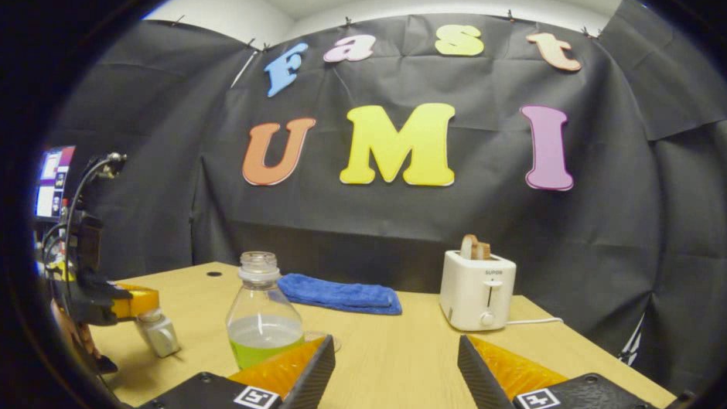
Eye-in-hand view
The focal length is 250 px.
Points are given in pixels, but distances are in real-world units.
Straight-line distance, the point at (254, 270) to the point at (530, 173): 61.0 cm.
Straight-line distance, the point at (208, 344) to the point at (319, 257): 45.6 cm.
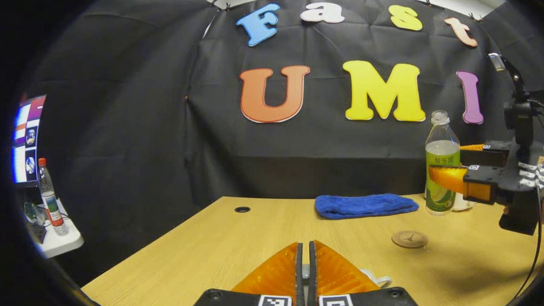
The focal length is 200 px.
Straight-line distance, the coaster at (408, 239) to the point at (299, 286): 39.9 cm.
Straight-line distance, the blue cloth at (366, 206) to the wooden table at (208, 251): 47.9 cm.
